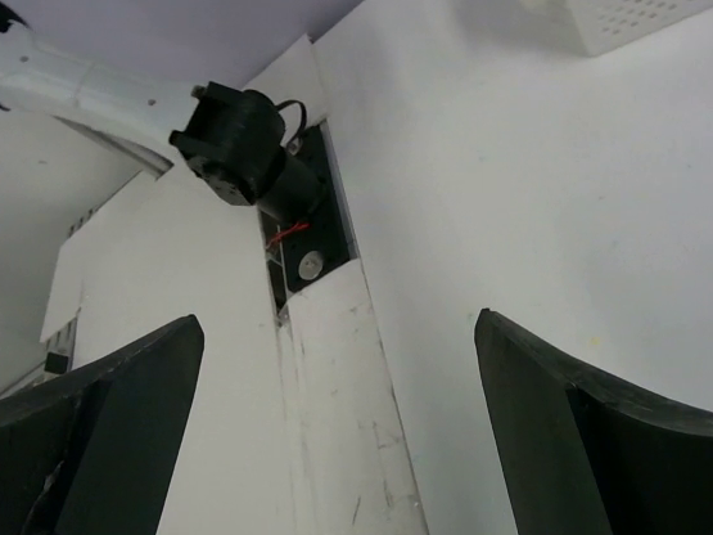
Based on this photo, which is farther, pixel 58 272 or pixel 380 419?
pixel 58 272

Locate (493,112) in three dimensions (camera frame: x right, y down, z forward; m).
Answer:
(0.117, -0.132, 0.428)

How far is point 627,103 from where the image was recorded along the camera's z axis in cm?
35.6

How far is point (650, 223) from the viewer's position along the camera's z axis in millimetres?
313

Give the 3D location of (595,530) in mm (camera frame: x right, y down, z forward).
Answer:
(36, 40, 76)

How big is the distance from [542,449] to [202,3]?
68.6 centimetres

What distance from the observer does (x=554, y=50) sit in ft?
1.364

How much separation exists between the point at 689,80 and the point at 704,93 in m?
0.016

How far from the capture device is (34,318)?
1.084m

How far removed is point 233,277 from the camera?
565mm

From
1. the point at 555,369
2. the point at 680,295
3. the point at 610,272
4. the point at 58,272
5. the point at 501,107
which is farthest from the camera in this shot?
the point at 58,272

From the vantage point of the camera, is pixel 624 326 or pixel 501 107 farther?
pixel 501 107

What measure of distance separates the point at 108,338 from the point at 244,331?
273 mm

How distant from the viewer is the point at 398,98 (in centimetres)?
51.4

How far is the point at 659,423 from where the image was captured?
0.068m

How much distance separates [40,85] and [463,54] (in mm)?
371

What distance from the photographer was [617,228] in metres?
0.325

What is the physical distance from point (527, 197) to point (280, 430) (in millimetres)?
275

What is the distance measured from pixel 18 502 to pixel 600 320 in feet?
1.016

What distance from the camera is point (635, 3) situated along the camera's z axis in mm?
345

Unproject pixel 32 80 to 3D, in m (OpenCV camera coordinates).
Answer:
(-0.264, -0.153, 0.407)

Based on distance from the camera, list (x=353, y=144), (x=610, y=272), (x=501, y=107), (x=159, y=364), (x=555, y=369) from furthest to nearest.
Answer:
(x=353, y=144) > (x=501, y=107) > (x=610, y=272) > (x=159, y=364) > (x=555, y=369)
